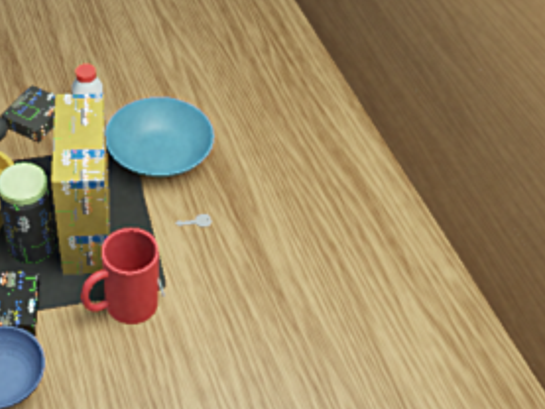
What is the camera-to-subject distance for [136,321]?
1.20m

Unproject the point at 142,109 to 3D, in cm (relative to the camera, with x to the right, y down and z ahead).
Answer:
(-20.1, -14.8, 141.6)

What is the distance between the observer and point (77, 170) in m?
1.11

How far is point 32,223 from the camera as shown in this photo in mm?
1177

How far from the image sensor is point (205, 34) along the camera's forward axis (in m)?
1.59

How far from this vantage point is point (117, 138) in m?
1.38

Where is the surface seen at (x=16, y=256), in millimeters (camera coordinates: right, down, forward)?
(-347, 71, 1232)

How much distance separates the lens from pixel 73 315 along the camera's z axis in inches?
47.27

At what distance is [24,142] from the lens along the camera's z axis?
54.73 inches

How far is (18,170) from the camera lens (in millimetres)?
1169

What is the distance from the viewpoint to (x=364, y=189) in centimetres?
139.3
